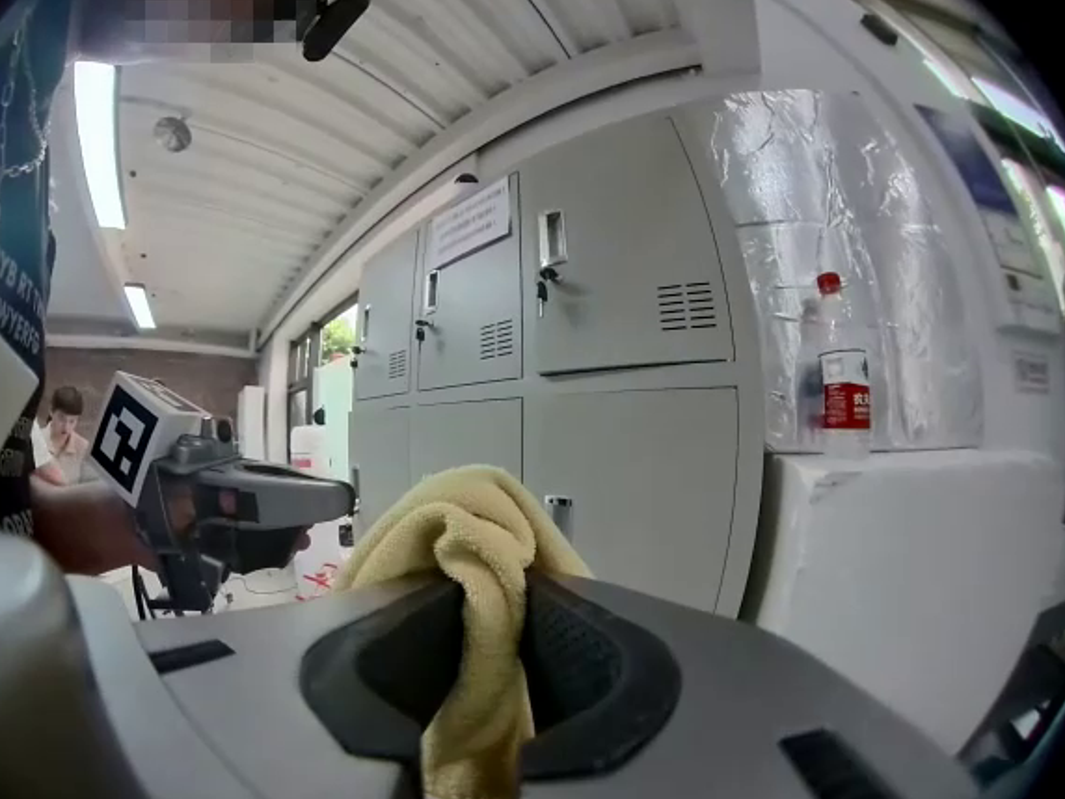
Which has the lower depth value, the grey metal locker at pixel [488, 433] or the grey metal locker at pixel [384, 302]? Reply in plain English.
Of the grey metal locker at pixel [488, 433] and the grey metal locker at pixel [384, 302], the one in front from the camera's view is the grey metal locker at pixel [488, 433].
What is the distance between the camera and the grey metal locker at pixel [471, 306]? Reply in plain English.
The camera is separated from the grey metal locker at pixel [471, 306] by 0.50 m.
